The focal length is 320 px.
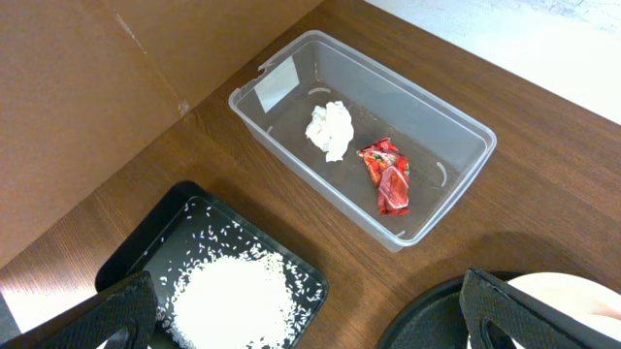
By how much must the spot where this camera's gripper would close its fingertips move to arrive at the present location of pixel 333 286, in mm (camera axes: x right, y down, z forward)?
(28, 113, 319)

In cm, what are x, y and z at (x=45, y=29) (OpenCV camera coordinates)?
(-29.2, -15.9, 34.0)

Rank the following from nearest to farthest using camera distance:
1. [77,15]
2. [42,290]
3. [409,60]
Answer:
1. [77,15]
2. [42,290]
3. [409,60]

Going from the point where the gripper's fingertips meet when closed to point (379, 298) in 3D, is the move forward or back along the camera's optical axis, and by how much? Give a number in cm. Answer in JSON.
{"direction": "forward", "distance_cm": 30.8}

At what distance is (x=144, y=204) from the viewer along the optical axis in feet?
1.627

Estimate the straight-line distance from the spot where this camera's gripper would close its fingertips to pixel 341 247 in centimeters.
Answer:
34.9

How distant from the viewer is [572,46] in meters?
0.450

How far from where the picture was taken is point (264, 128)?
1.746ft

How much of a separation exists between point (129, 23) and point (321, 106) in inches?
11.69

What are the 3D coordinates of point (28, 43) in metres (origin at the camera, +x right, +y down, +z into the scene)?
(-0.307, -0.143, 0.337)

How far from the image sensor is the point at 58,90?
1.266 ft

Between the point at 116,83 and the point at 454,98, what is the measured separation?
0.521 m

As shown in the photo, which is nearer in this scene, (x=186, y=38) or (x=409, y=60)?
(x=186, y=38)

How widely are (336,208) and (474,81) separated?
0.333 metres

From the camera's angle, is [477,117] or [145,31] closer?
[145,31]

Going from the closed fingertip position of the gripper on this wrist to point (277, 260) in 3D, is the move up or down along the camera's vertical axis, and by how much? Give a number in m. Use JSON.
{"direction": "down", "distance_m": 0.083}

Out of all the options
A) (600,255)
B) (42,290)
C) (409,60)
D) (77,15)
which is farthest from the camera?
(409,60)

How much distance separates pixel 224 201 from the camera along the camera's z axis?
0.485 metres

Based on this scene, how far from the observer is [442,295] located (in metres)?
0.390

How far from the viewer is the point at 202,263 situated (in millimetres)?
442

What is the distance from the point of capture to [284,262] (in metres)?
0.429

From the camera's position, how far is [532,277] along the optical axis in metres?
0.351

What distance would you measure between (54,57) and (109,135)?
0.136m

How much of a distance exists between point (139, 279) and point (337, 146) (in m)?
0.403

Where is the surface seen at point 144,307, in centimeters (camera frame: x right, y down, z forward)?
(-4.8, 3.8, 8.8)

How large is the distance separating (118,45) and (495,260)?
0.566 m
